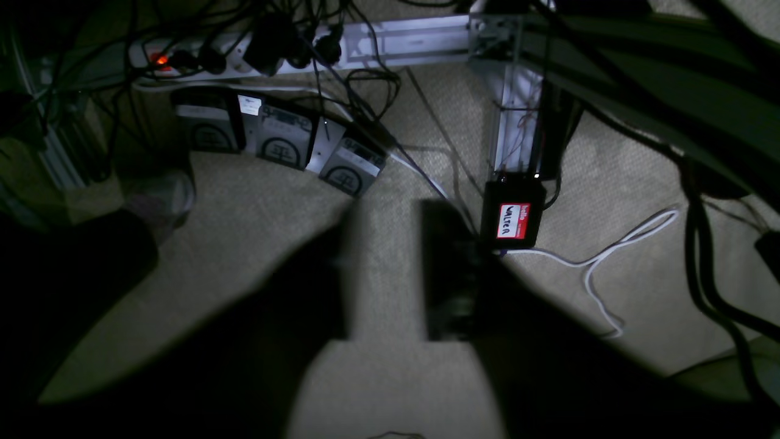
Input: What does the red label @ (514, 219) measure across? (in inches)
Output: Roughly 2.2 in
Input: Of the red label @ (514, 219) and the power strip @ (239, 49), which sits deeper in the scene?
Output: The red label
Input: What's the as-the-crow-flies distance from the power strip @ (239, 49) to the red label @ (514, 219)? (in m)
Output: Roughly 0.512 m
